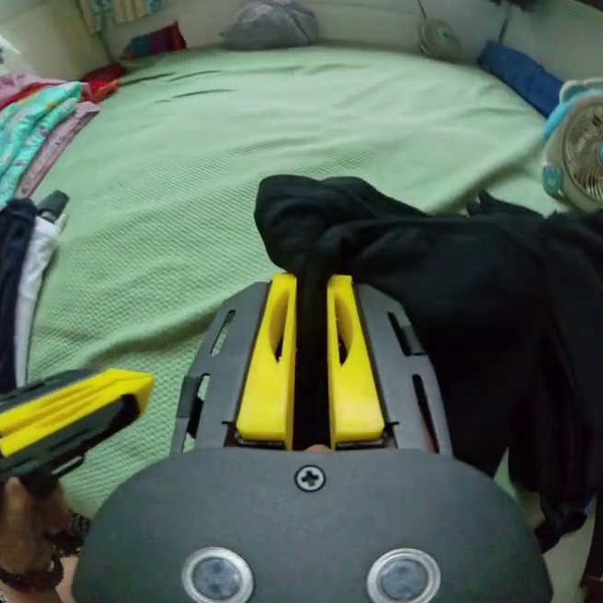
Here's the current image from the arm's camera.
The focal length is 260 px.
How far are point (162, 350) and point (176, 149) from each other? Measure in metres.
Straight line: 0.367 metres.
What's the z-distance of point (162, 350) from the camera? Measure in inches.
The camera is 9.9 inches from point (162, 350).
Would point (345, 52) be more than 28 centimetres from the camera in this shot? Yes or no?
yes
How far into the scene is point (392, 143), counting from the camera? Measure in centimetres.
It's 37.9 centimetres away.
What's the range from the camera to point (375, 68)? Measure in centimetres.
I'd say 59.8 centimetres.
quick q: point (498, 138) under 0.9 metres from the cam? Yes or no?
yes
